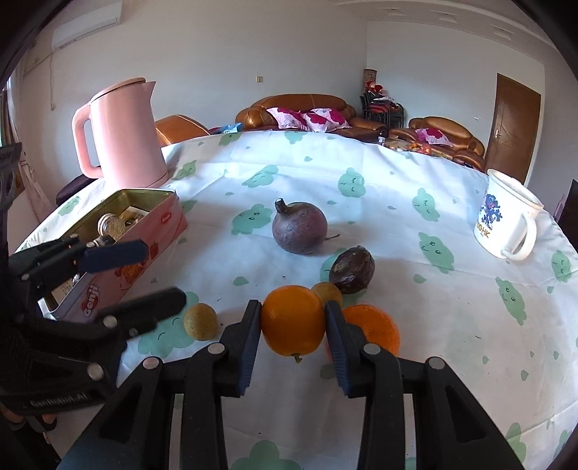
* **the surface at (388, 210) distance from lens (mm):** 280
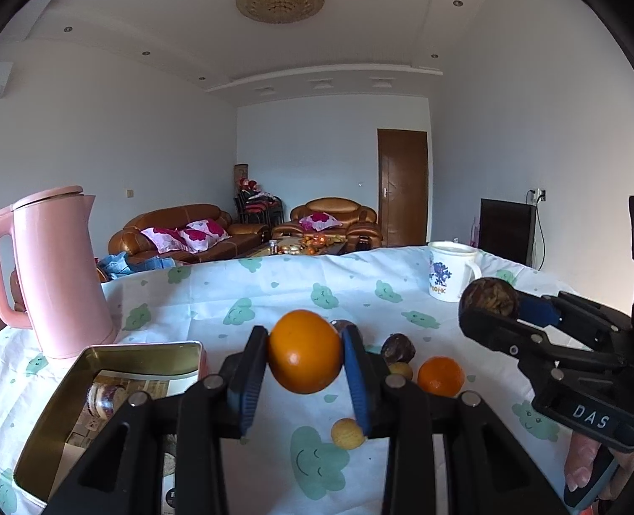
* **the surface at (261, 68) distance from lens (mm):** 3002
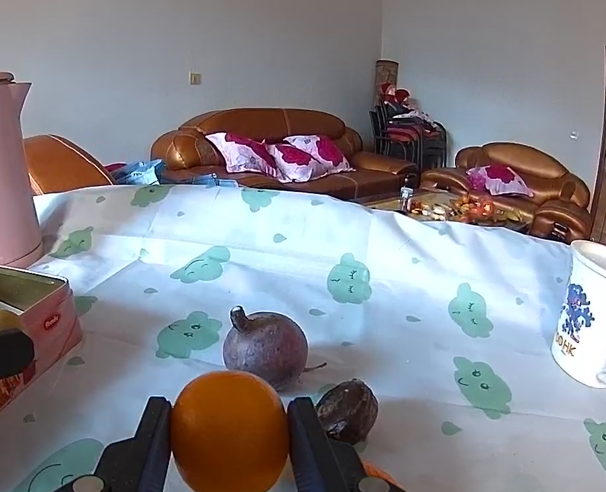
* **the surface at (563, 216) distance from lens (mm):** 2732
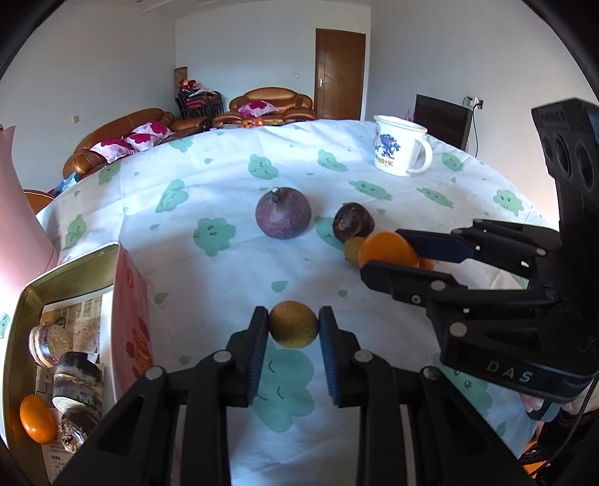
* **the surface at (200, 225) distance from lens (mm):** 239
